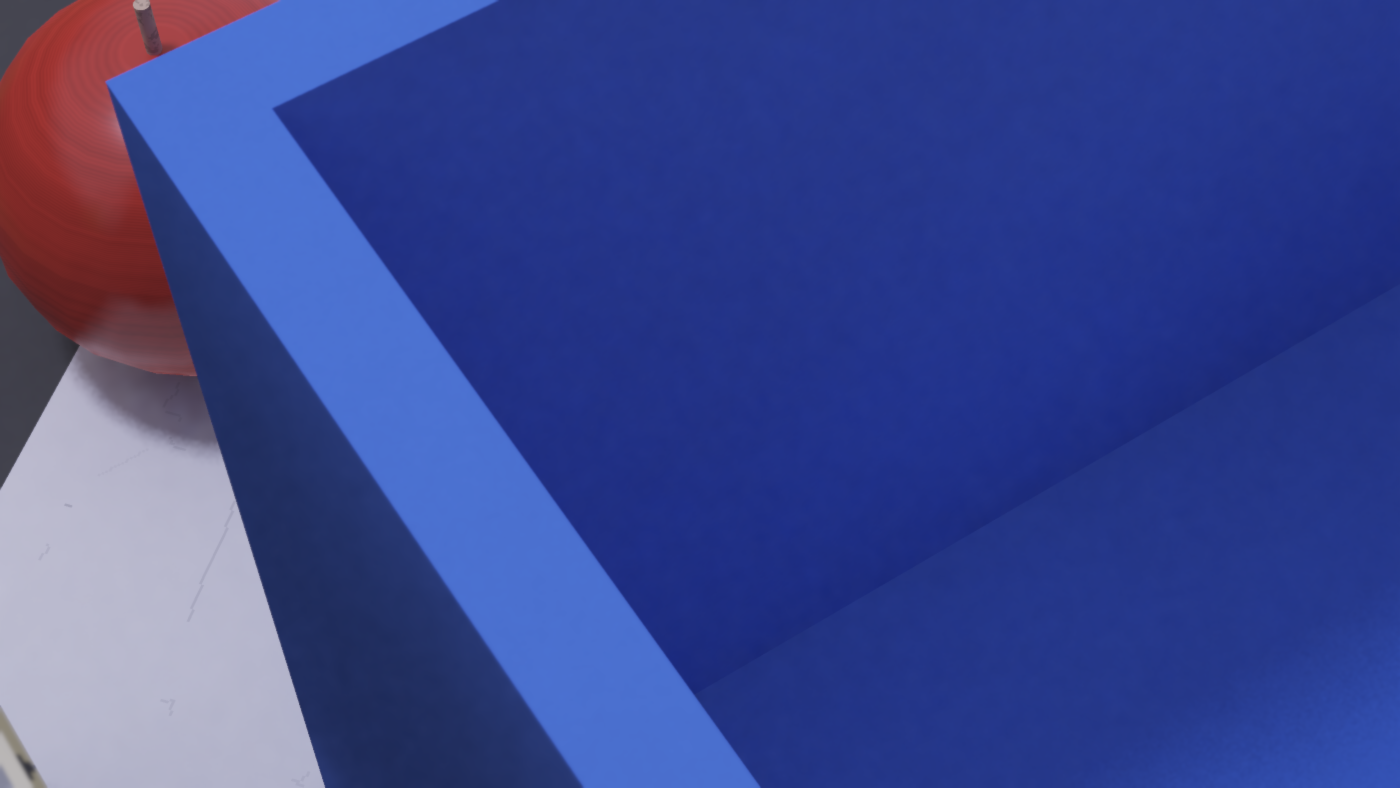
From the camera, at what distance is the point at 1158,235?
371 millimetres

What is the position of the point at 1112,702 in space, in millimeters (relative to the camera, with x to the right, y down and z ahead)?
(63, 47, 394)

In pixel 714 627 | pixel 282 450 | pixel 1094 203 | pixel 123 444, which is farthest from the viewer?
pixel 123 444

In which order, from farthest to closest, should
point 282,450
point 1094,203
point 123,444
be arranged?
point 123,444 > point 1094,203 > point 282,450

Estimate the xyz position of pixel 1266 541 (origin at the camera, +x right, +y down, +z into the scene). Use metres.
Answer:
(0.089, 0.023, 0.410)

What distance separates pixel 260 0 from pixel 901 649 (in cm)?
14.2

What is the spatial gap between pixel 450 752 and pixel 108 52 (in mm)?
176

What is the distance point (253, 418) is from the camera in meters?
0.27

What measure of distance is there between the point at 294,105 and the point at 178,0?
165 mm

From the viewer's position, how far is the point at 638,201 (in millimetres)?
290

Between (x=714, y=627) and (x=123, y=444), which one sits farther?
(x=123, y=444)

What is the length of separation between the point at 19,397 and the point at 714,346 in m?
0.16

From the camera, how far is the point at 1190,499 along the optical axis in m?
0.41

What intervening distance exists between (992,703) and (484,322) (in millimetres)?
136

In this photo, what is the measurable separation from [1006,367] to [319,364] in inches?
6.53

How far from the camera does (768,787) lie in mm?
387

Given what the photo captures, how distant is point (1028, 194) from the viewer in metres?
0.34

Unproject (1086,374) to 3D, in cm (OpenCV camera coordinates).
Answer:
(5.8, -0.3, 39.2)

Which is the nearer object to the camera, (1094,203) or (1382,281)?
(1094,203)

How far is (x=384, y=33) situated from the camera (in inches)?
9.82

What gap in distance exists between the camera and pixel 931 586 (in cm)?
40.6

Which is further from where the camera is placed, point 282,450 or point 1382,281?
point 1382,281

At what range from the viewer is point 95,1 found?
405mm
